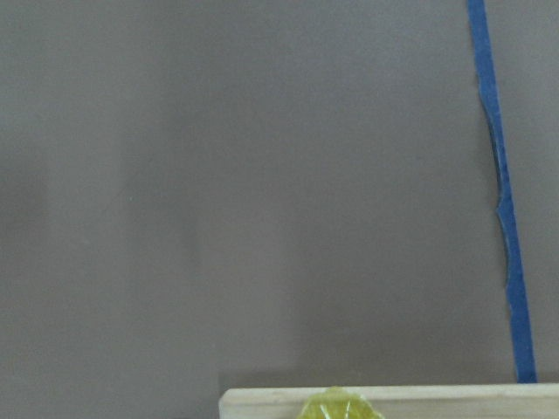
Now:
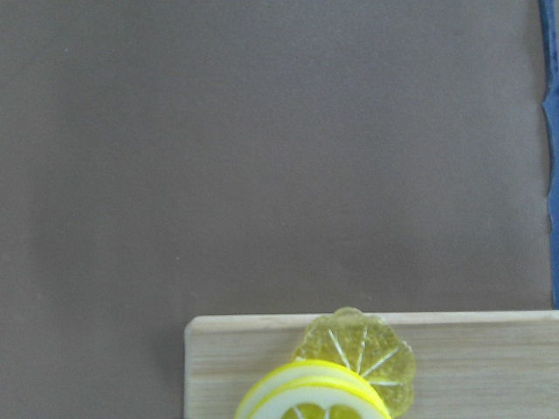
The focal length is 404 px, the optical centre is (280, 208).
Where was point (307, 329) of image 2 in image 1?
[305, 403]
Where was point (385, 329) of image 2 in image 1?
[364, 404]
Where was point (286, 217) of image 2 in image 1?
[291, 311]
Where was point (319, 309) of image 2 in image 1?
[319, 383]
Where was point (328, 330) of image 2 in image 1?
[320, 405]
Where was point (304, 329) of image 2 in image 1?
[303, 403]
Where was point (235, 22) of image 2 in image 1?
[247, 164]
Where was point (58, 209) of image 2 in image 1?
[130, 310]
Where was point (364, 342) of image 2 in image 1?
[348, 414]
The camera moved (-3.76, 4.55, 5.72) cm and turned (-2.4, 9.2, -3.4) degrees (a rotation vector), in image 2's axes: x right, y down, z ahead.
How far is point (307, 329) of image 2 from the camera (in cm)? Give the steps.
In image 1: (305, 403)
Lens distortion: small
With the camera's turn undone = (305, 403) rotated by (2.4, -9.2, 3.4) degrees = (229, 383)
Parallax in x = 229 - 307 = -78 px
Pixels from centre = 229 - 280 = -51 px
Depth = (focal length * move right - pixels from centre * move ahead) / parallax = (404 * (-3.76) - (-51) * 5.72) / (-78) = (-1519.04 - (-291.72)) / (-78) = -1227.32 / (-78) = 15.7 cm
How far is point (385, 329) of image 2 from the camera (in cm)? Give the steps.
In image 1: (364, 404)
Lens distortion: small
With the camera's turn undone = (364, 404) rotated by (2.4, -9.2, 3.4) degrees = (286, 383)
Parallax in x = 286 - 385 = -99 px
Pixels from centre = 286 - 280 = 6 px
Depth = (focal length * move right - pixels from centre * move ahead) / parallax = (404 * (-3.76) - 6 * 5.72) / (-99) = (-1519.04 - 34.32) / (-99) = -1553.36 / (-99) = 15.7 cm
